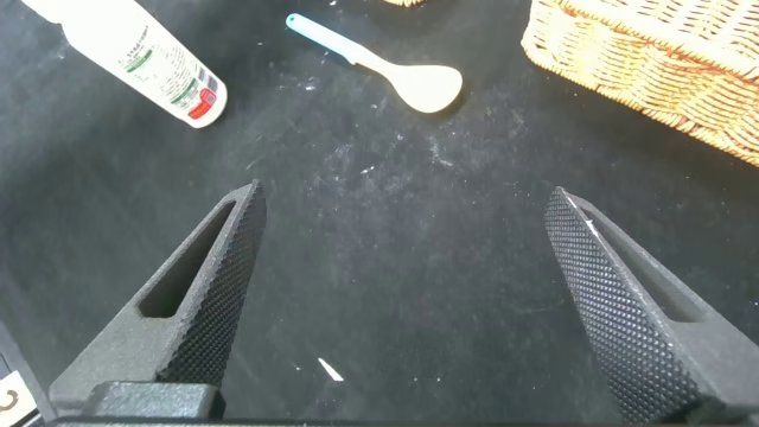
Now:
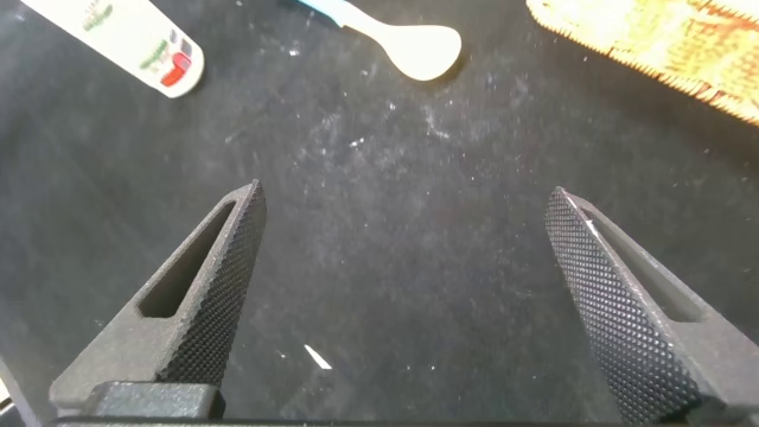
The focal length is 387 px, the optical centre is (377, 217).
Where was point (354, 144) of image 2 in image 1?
[364, 171]
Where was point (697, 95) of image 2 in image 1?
[677, 127]
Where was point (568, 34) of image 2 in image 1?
[559, 72]
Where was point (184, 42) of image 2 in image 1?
[211, 79]
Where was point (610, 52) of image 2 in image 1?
[597, 88]
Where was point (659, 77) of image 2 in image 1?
[643, 111]
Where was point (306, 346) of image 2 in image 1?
[320, 360]
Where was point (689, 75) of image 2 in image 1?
[669, 109]
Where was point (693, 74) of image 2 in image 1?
[672, 108]
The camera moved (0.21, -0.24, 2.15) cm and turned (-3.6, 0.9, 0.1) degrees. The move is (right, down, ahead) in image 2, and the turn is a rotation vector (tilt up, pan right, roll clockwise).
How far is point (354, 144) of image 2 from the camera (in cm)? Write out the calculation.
Same point in image 1: (364, 171)
Lens distortion: small
Without the rotation = (364, 171) rotated by (3.6, -0.9, -0.1) degrees = (358, 146)
Parallax in x = 358 - 354 = 4 px, too small to triangulate
Depth ≈ 27.8 cm
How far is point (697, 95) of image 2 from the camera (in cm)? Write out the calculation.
Same point in image 1: (677, 127)
Lens distortion: small
Without the rotation = (677, 127) rotated by (3.6, -0.9, -0.1) degrees = (672, 102)
Parallax in x = 672 - 697 = -25 px
Pixels from centre = 672 - 377 = 295 px
Depth = (focal length * move right - pixels from centre * move ahead) / parallax = (387 * 0.21 - 295 * 2.15) / (-25) = (81.27 - 634.25) / (-25) = -552.98 / (-25) = 22.1 cm
